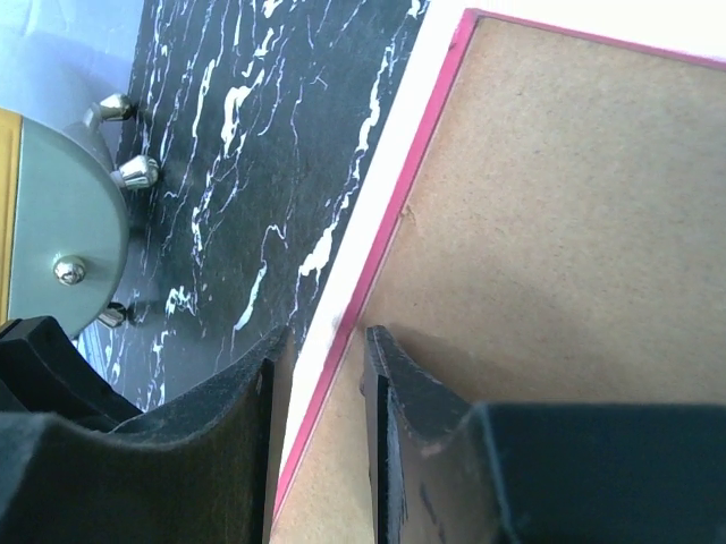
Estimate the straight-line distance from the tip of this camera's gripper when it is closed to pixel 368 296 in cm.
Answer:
2.4

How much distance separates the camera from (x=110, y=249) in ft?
1.246

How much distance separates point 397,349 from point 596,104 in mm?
70

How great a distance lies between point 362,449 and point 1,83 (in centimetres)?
48.5

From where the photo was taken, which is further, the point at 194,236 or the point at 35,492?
the point at 194,236

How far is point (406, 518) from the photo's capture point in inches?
2.71

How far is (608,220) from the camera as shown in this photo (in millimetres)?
104

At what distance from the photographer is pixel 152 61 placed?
416mm

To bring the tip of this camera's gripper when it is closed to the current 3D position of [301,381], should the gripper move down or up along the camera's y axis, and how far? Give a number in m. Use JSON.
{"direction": "down", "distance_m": 0.024}

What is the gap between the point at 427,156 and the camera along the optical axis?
145mm

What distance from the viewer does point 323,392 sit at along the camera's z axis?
0.182 metres

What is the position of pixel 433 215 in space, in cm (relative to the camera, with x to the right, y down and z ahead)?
(2.0, -1.6, 14.3)

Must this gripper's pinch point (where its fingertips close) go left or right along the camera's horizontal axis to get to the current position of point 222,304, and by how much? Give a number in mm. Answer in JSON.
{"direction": "left", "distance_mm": 69}

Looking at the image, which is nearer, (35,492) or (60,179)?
(35,492)

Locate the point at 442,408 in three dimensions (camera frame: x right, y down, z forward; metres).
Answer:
(0.013, 0.023, 0.082)

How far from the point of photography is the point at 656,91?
9.7cm

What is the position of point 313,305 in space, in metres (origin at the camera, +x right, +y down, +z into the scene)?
(-0.021, 0.014, 0.207)

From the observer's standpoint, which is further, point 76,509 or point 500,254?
point 500,254

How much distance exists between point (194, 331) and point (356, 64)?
20.5 cm

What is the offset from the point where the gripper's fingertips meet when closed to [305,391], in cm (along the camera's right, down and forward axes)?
(-1.1, 2.7, 4.2)

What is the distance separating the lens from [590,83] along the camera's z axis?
0.108m

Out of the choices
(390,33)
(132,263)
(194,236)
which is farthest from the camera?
(132,263)

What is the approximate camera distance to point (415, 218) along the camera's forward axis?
14.8 cm

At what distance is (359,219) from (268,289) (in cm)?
8.8

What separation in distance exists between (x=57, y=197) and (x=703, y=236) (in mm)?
372

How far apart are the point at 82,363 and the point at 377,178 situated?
14.7 cm

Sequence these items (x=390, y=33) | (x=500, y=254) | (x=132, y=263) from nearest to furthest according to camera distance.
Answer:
(x=500, y=254) → (x=390, y=33) → (x=132, y=263)
